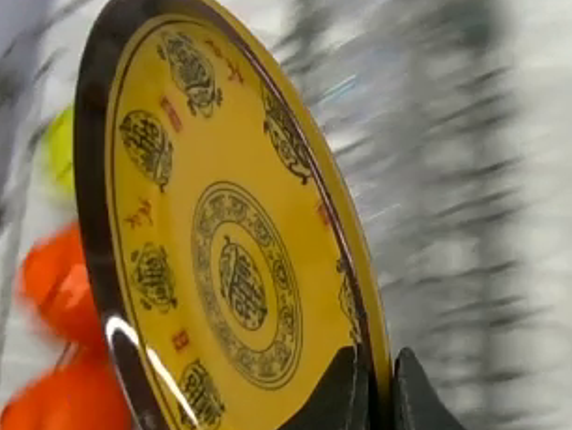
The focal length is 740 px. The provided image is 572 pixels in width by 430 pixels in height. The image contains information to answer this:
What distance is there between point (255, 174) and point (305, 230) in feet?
0.07

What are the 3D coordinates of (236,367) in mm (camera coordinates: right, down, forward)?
(-13, 42, 204)

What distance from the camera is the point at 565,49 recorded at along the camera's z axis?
390 mm

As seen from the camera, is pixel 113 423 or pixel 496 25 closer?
pixel 496 25

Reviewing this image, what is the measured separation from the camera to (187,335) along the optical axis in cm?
22.0

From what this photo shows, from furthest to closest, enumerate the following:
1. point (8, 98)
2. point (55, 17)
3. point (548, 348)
point (55, 17), point (8, 98), point (548, 348)

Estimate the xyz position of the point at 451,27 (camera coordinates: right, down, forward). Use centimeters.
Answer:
(10.1, -11.4, 44.5)

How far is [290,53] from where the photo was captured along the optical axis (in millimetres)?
545

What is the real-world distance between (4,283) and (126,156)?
0.59 meters

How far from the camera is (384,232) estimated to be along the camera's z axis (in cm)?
43.8

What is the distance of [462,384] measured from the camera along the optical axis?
1.218 ft

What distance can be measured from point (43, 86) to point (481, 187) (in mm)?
568

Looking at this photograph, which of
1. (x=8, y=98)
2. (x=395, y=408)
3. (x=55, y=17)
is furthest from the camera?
(x=55, y=17)

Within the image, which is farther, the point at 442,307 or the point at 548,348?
the point at 442,307

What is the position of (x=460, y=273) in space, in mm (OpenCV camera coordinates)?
(95, 32, 391)

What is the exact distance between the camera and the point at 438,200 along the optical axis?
415mm

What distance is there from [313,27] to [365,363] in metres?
0.44

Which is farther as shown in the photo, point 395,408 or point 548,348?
point 548,348

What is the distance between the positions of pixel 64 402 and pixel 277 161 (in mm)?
414

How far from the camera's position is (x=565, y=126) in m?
0.38

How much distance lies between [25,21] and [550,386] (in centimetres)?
72.7

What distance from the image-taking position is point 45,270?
0.56 m

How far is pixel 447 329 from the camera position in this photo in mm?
386
